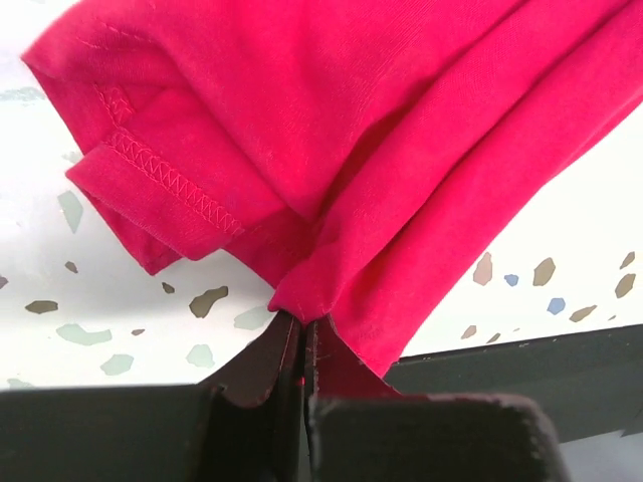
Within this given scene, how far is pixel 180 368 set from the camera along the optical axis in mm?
179

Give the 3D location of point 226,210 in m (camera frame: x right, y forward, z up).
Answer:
(-0.034, 0.131, 0.011)

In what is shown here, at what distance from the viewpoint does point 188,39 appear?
0.108 meters

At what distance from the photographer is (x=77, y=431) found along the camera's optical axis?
3.1cm

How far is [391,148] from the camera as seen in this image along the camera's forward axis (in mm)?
134

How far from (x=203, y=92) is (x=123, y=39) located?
0.95 inches

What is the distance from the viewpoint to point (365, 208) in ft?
0.441

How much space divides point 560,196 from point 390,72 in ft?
0.388

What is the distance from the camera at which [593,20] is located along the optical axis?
5.37 inches

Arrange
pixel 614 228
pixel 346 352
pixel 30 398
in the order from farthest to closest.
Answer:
pixel 614 228, pixel 346 352, pixel 30 398

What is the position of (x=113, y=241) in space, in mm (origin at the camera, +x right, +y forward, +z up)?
(-79, 142, 1)

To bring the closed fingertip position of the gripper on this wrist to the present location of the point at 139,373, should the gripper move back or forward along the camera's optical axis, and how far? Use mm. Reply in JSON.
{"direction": "forward", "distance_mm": 25}

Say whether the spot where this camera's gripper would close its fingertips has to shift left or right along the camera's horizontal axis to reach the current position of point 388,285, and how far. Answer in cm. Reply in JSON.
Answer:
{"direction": "right", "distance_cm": 3.2}

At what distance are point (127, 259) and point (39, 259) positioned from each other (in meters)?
0.029

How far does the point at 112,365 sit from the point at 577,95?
0.698ft

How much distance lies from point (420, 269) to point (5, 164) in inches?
5.75

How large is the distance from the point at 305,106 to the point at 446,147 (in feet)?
0.168

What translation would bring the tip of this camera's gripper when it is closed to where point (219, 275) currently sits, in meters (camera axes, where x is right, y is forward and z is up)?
(-0.036, 0.012, 0.012)

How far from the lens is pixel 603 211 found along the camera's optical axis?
20.2 cm

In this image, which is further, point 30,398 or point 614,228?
point 614,228

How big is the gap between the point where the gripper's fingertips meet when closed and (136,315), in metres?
0.071

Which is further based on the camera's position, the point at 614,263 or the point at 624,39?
the point at 614,263

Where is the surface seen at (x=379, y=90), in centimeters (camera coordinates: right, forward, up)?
(1.6, 12.4, 4.9)

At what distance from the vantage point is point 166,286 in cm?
15.7

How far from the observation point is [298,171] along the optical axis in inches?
5.18

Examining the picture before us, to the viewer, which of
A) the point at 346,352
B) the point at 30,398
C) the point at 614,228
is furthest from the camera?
the point at 614,228

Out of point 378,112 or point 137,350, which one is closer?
point 378,112
